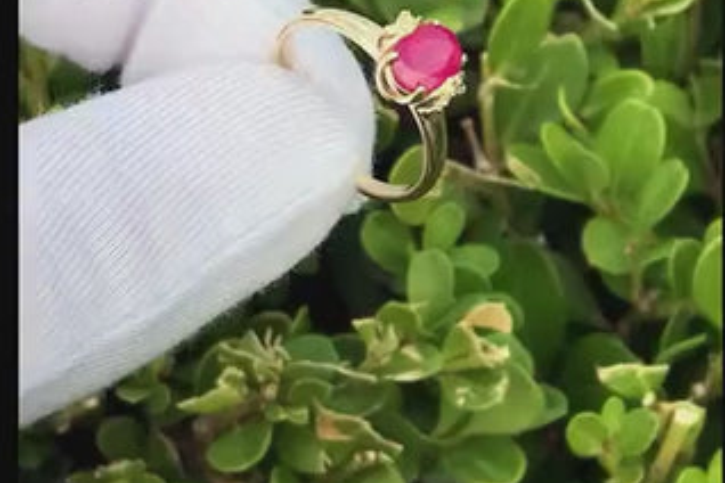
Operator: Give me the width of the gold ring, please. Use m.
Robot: 0.020 m
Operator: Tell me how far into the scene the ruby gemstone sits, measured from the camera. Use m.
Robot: 0.268 m
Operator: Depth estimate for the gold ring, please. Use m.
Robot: 0.271 m
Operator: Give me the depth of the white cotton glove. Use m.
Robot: 0.280 m
